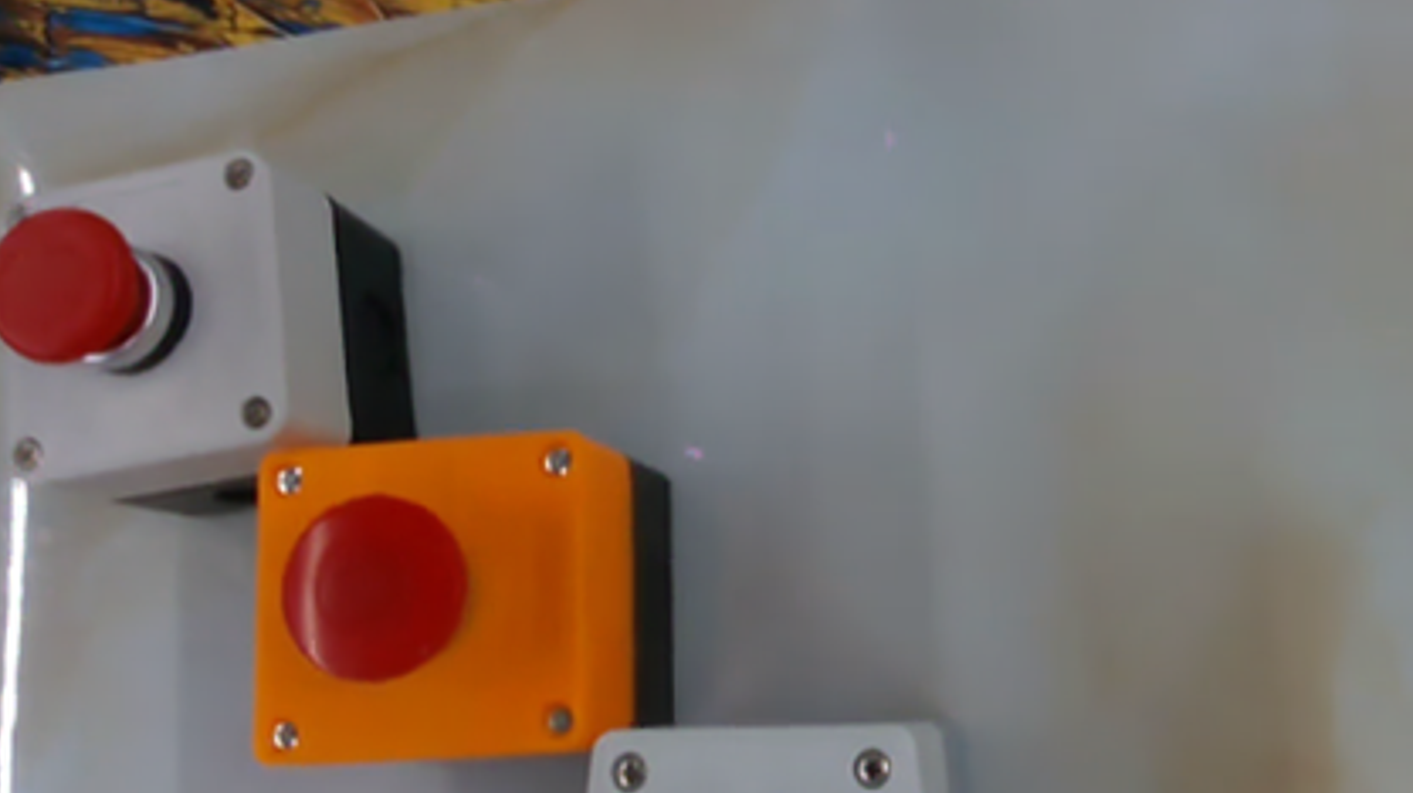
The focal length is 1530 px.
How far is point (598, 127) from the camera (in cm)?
43.0
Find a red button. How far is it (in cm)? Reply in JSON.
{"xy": [377, 564], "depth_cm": 32.9}
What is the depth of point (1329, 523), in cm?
38.4
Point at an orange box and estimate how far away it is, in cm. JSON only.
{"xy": [462, 581], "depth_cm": 32.9}
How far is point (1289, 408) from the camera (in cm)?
38.9
